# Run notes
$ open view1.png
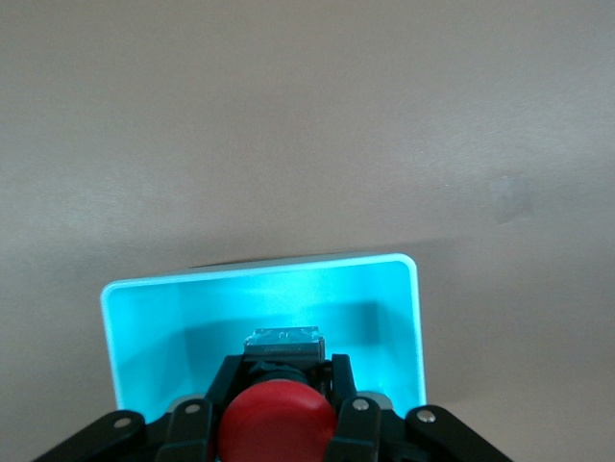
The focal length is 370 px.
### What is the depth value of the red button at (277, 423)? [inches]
4.5 inches

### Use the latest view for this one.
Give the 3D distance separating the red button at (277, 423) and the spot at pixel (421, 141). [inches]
7.2 inches

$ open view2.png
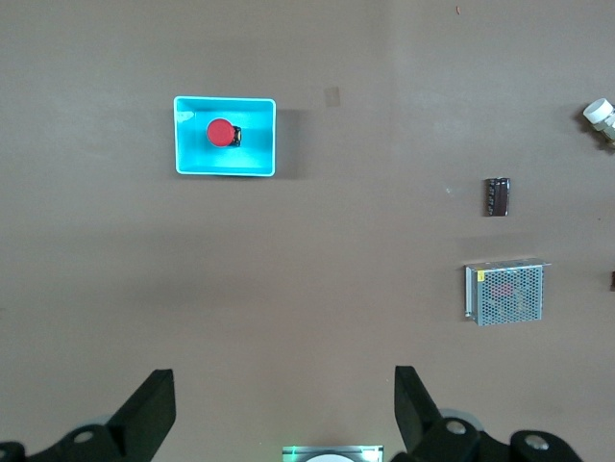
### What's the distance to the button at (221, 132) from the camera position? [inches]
20.5 inches

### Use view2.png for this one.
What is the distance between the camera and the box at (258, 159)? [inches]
23.8 inches

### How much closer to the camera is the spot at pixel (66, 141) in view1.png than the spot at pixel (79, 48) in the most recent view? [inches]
13.5 inches

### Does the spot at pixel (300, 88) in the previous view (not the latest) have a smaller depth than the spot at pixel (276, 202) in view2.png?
Yes

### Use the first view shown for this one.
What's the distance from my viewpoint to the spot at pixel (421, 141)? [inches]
9.1 inches

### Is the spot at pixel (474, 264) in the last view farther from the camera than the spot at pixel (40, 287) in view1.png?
Yes

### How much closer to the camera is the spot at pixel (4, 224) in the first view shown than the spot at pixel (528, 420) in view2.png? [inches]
18.6 inches

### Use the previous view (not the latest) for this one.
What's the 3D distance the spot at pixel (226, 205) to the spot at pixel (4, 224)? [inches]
5.5 inches

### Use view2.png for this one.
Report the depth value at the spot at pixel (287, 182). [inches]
24.2 inches

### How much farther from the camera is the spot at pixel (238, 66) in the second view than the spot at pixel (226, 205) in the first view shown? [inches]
13.7 inches

